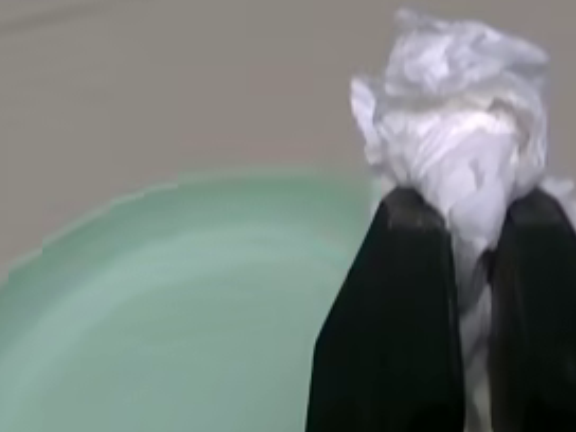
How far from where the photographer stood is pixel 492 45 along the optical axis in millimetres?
131

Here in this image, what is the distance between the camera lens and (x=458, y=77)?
0.13m

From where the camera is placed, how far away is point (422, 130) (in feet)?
0.41

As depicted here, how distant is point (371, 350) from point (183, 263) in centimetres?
21.3

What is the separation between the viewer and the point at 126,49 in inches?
15.66

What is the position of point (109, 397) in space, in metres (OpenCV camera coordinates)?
(-0.055, 0.055, 0.277)

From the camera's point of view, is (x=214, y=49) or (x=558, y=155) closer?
(x=558, y=155)

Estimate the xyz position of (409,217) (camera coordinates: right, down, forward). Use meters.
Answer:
(0.016, 0.000, 0.110)

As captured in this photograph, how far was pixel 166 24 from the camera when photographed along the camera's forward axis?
403mm

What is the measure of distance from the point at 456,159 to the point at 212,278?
7.08 inches

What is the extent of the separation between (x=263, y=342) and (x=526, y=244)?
0.18 metres

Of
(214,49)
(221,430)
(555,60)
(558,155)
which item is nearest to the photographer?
(221,430)

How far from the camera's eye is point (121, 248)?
0.30m

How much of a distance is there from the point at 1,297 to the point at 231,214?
7.9 cm

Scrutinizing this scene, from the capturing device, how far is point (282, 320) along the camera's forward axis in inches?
10.89

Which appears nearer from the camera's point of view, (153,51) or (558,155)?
(558,155)

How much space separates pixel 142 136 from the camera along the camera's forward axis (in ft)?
1.18

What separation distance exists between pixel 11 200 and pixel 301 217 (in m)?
0.14

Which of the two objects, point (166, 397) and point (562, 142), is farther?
point (562, 142)

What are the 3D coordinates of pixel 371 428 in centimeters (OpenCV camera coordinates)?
(0.8, 1.9, 7.9)

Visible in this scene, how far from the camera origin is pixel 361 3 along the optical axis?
0.38 metres

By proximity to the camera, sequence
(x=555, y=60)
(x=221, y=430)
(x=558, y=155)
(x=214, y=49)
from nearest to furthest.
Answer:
(x=221, y=430), (x=558, y=155), (x=555, y=60), (x=214, y=49)

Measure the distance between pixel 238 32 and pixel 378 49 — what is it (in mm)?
70
